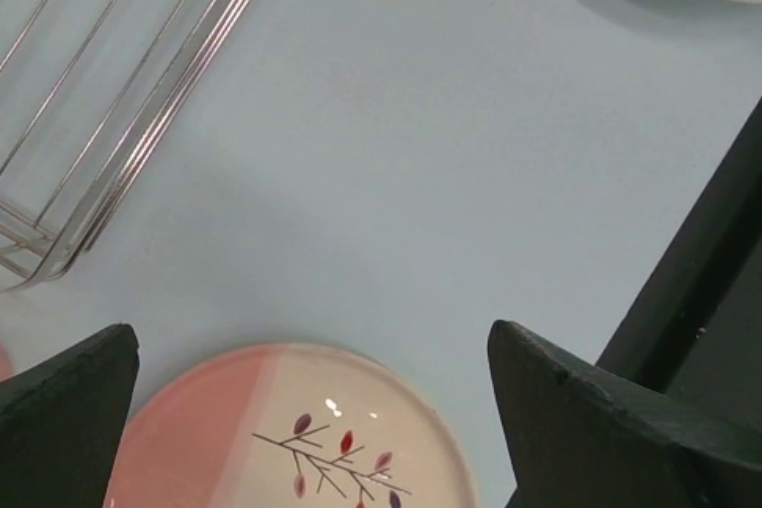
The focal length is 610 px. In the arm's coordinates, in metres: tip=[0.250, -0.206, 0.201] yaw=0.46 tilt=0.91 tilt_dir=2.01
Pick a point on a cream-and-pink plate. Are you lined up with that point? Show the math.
Cream-and-pink plate: pixel (292, 496)
Spot straight below the gripper: (304, 308)
Error right in the picture ≈ -0.007 m
Error up in the picture ≈ -0.102 m
Picture right, in the arm's axes = (cos(yaw), sin(yaw)) = (cos(0.46), sin(0.46)) = (0.896, 0.444)
Picture up, in the arm's axes = (-sin(yaw), cos(yaw)) = (-0.444, 0.896)
Move = error right × picture right + error up × picture up = -0.007 × (0.896, 0.444) + (-0.102) × (-0.444, 0.896) = (0.039, -0.095) m
New position = tip + move = (0.250, -0.206) + (0.039, -0.095) = (0.289, -0.301) m
Distance to move = √(0.039² + (-0.095)²) = 0.103 m
Lined up (within 0.02 m)? 0.103 ≥ 0.02, so no
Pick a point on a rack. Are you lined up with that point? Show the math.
Rack: pixel (14, 36)
Spot straight below the gripper: (304, 308)
Error right in the picture ≈ -0.157 m
Error up in the picture ≈ 0.149 m
Picture right, in the arm's axes = (cos(yaw), sin(yaw)) = (cos(0.46), sin(0.46)) = (0.896, 0.444)
Picture up, in the arm's axes = (-sin(yaw), cos(yaw)) = (-0.444, 0.896)
Move = error right × picture right + error up × picture up = -0.157 × (0.896, 0.444) + 0.149 × (-0.444, 0.896) = (-0.207, 0.064) m
New position = tip + move = (0.250, -0.206) + (-0.207, 0.064) = (0.043, -0.142) m
Distance to move = √((-0.207)² + 0.064²) = 0.217 m
Lined up (within 0.02 m)? 0.217 ≥ 0.02, so no
